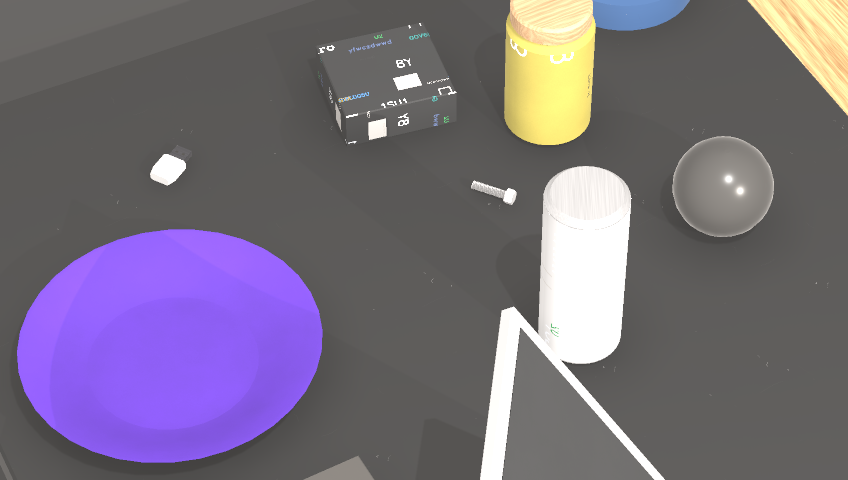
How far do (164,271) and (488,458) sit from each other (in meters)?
0.404

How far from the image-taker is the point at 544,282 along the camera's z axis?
1504 millimetres

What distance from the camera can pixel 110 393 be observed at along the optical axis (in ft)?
5.002

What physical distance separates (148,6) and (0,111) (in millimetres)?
180

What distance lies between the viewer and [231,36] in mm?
1753

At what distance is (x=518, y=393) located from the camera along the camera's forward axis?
1.288 meters

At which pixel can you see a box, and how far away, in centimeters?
[385, 84], 167.6 centimeters

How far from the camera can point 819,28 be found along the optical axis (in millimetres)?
3135

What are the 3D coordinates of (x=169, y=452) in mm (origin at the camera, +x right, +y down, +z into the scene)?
(-155, 130, 1473)

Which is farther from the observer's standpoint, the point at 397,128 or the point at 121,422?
the point at 397,128

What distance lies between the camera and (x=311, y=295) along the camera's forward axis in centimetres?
155.1

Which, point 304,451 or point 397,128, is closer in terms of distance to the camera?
point 304,451

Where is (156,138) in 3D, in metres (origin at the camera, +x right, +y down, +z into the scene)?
(-0.186, -0.071, 1.683)

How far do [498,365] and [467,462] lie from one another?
21.3cm

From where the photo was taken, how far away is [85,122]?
5.561ft

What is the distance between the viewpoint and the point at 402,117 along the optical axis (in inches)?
65.81

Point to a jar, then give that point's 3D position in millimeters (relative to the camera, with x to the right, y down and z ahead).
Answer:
(549, 69), at (84, -114, 1614)

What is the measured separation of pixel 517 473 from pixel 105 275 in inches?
16.48
